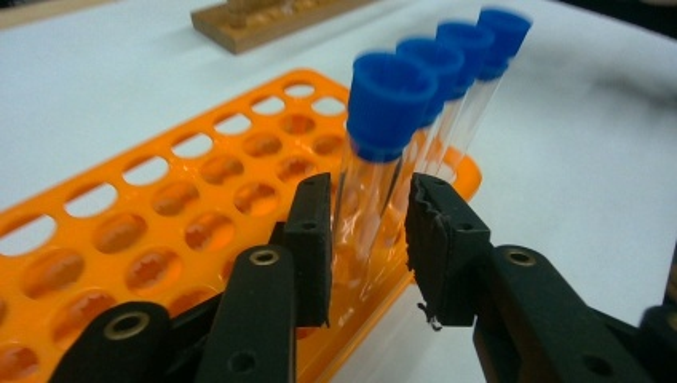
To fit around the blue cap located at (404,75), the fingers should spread 1.4 cm.
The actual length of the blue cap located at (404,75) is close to 2.0 cm.
